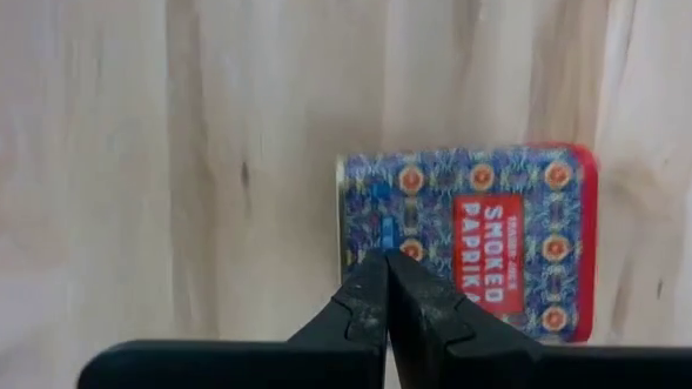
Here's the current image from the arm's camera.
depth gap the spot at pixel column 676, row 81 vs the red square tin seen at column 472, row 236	4.2 cm
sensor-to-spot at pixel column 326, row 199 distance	15.9 cm
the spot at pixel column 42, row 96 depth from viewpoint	15.1 cm
